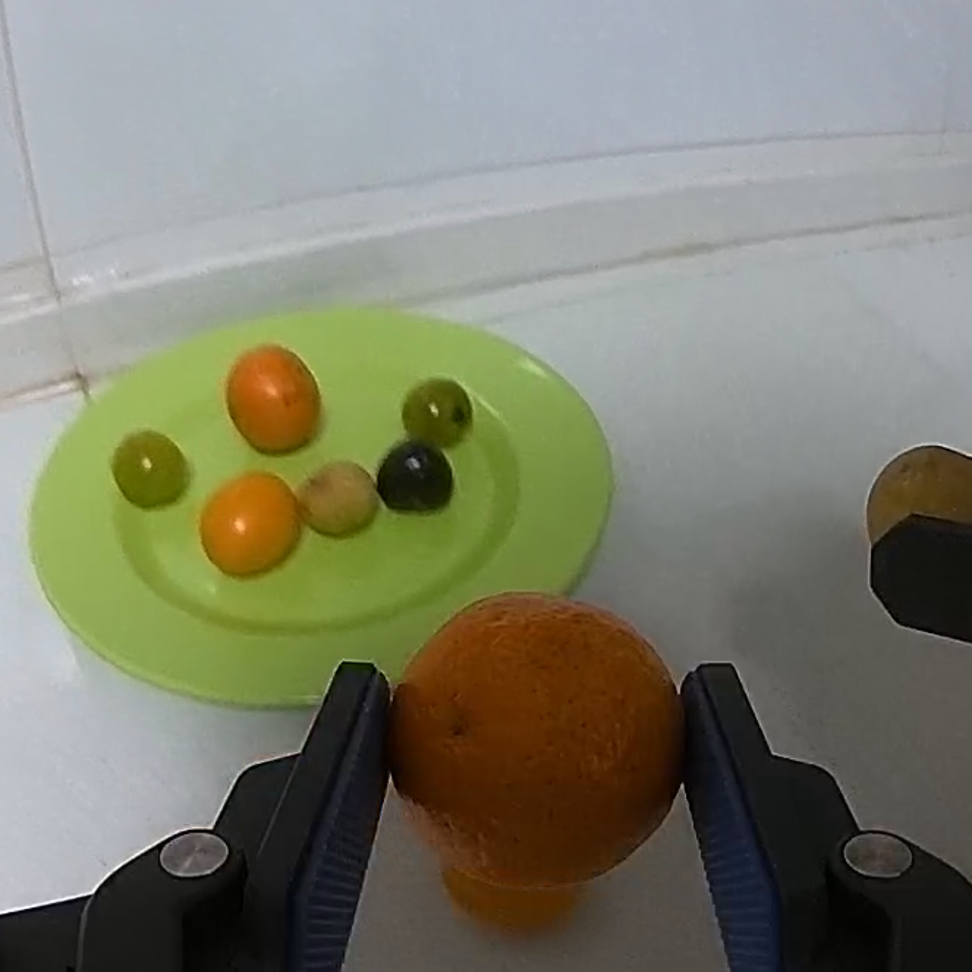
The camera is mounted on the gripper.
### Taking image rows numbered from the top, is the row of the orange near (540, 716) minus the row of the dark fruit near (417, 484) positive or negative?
positive

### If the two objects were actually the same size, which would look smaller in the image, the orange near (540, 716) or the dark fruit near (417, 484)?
the dark fruit

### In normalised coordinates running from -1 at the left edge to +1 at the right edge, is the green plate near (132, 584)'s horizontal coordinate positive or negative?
negative

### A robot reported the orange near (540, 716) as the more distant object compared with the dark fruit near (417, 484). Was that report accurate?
no

